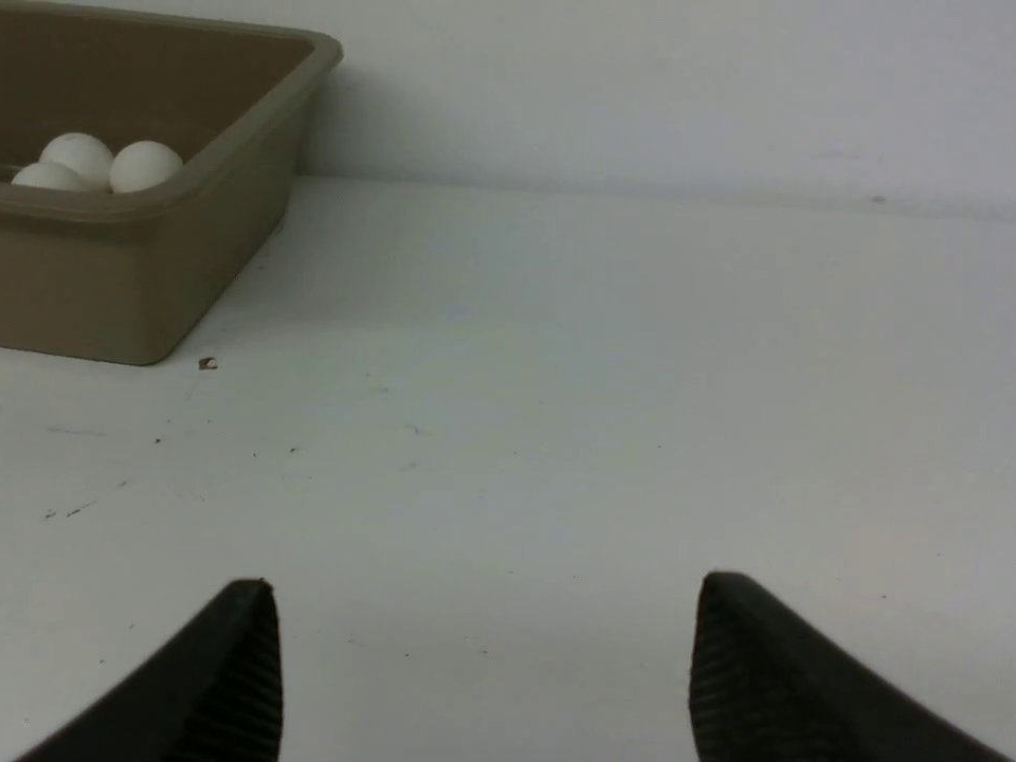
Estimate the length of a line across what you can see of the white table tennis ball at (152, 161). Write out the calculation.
True span: about 3.6 cm
Edges: (110, 174), (177, 154)
Span in pixels = sqrt((177 - 110)^2 + (174 - 154)^2) = 70 px
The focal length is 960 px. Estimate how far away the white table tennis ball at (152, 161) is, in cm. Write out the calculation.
Distance = focal length * true span / span in pixels = 960 * 3.6 / 70 = 49.4 cm
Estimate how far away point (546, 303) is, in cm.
47.6
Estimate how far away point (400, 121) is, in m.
0.577
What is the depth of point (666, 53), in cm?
53.7
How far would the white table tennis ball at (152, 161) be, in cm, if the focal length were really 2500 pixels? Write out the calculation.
Distance = focal length * true span / span in pixels = 2500 * 3.6 / 70 = 128.6 cm
